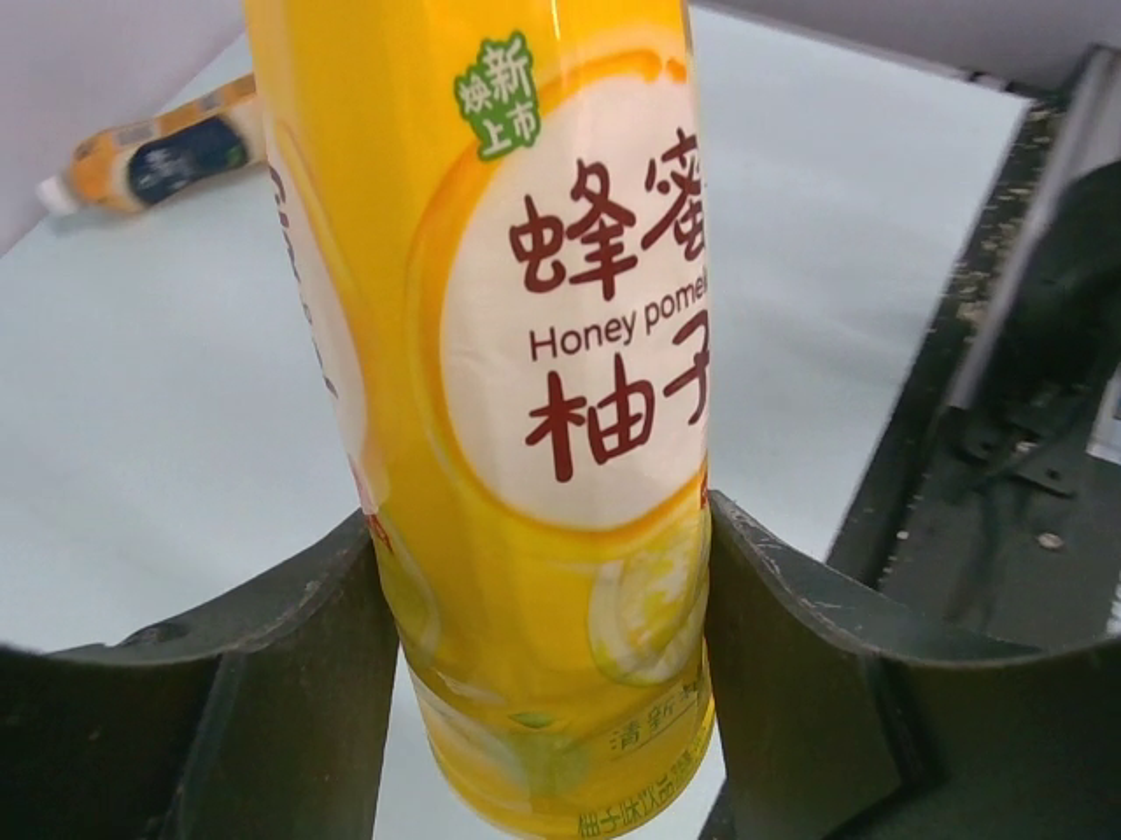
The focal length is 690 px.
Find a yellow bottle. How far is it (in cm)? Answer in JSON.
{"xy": [484, 161], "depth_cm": 7.4}
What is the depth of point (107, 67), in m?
0.59
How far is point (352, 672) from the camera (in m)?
0.10
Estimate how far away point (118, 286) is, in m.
0.56
